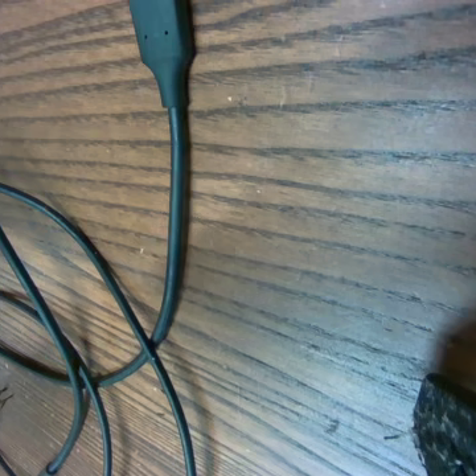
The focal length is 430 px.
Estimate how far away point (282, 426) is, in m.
0.131
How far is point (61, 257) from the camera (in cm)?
17.1
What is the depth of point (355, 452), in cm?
11.9
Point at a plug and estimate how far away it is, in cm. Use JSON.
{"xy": [171, 31], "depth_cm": 10.5}
